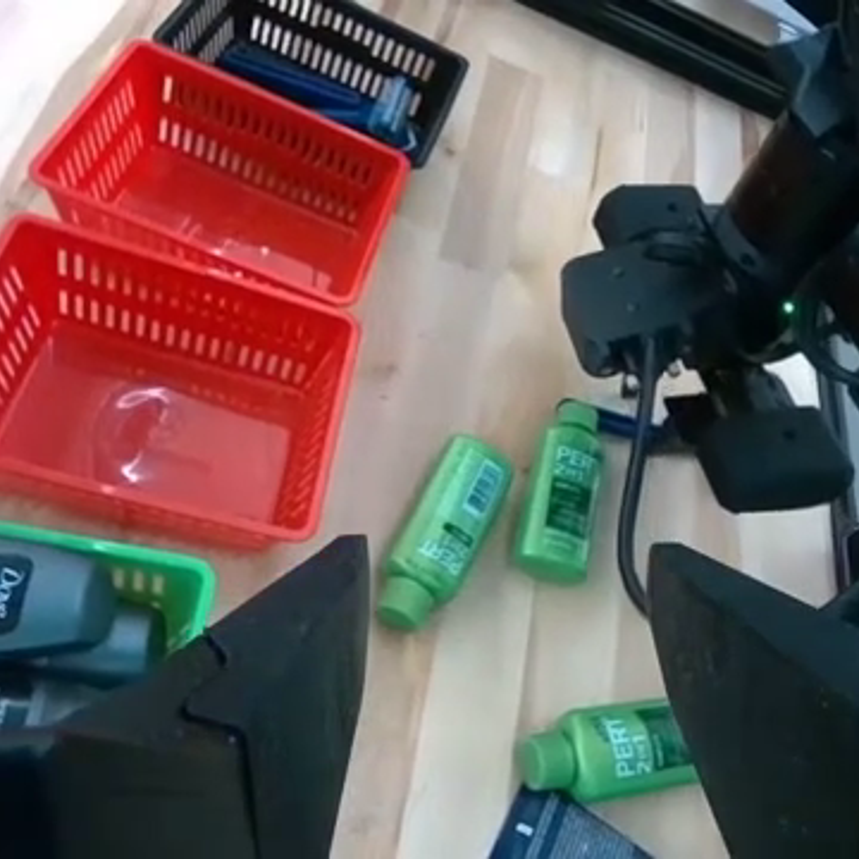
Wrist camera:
measured depth of the green basket (centimeters):
27.7
width (the green mini bottle at (554, 538)) (centimeters):
3.3
depth reading for the green mini bottle at (554, 538) (centimeters):
36.9
3D dist the green mini bottle at (554, 538) to the green basket at (165, 581) (centimeters):
17.9
